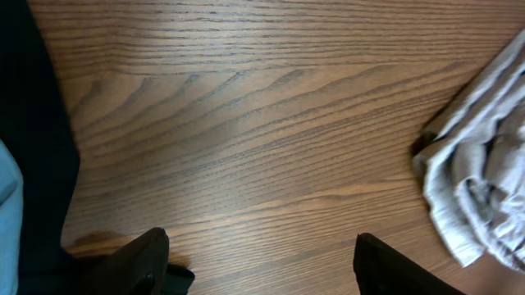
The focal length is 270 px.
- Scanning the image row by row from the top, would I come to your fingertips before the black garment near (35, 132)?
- No.
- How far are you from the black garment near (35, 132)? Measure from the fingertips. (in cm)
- Looks like 16.1cm.
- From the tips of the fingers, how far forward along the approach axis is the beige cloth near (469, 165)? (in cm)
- 19.2cm more.
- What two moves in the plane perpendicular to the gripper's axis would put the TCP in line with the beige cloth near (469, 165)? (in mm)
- You'd move 235mm right and 77mm down.
